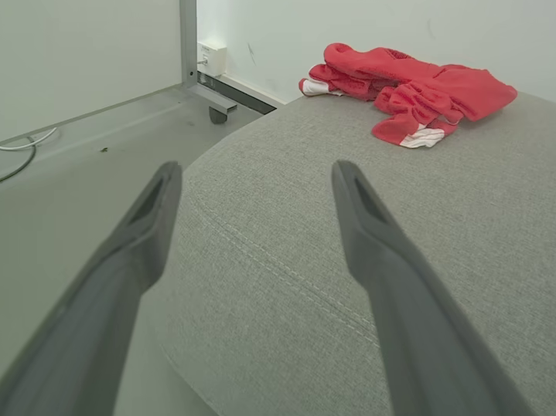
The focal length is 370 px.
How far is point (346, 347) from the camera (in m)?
0.248
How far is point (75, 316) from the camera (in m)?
0.064
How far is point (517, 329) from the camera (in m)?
0.227
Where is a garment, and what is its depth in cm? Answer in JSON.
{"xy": [428, 95], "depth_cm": 37.9}
